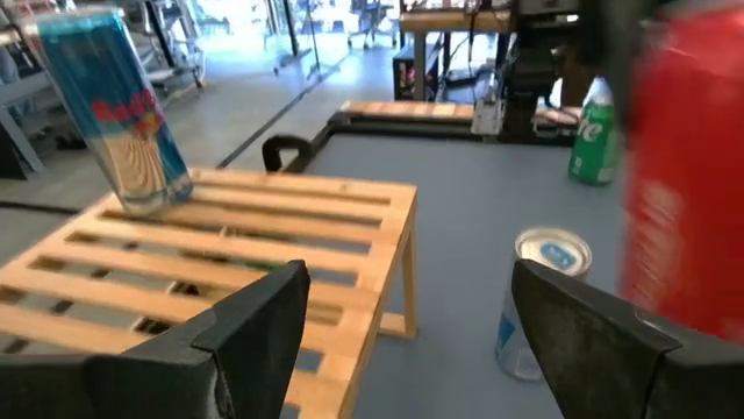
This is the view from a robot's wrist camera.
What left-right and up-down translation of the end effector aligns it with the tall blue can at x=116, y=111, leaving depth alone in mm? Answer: left by 181, up by 35
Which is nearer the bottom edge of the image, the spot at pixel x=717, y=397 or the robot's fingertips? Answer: the spot at pixel x=717, y=397
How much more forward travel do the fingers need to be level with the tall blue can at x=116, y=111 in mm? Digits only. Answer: 156
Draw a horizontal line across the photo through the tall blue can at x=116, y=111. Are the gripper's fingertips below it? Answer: yes
